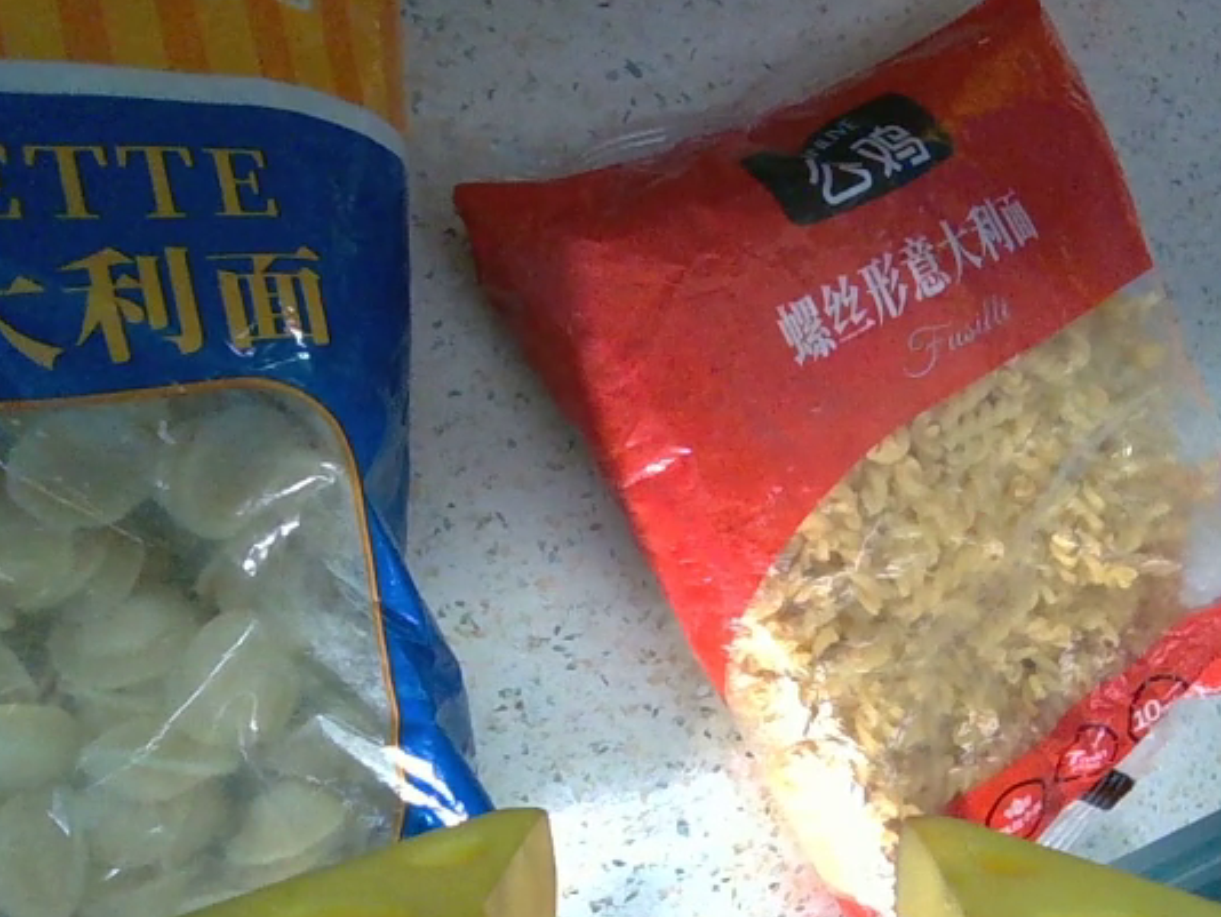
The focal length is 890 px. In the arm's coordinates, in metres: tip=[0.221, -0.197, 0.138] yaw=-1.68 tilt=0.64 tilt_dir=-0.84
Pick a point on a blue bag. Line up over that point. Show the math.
Blue bag: at (174, 559)
Spot straight below the gripper: (481, 674)
Offset right in the picture ≈ -0.058 m
Offset up in the picture ≈ 0.029 m
Picture right, in the arm's axes = (cos(yaw), sin(yaw)) = (cos(-1.68), sin(-1.68)) = (-0.109, -0.994)
Picture up, in the arm's axes = (-sin(yaw), cos(yaw)) = (0.994, -0.109)
Move = offset right × picture right + offset up × picture up = -0.058 × (-0.109, -0.994) + 0.029 × (0.994, -0.109) = (0.035, 0.054) m
New position = tip + move = (0.221, -0.197) + (0.035, 0.054) = (0.256, -0.143) m
Distance to move = √(0.035² + 0.054²) = 0.064 m
Lined up already (within 0.02 m)? 0.064 ≥ 0.02, so no
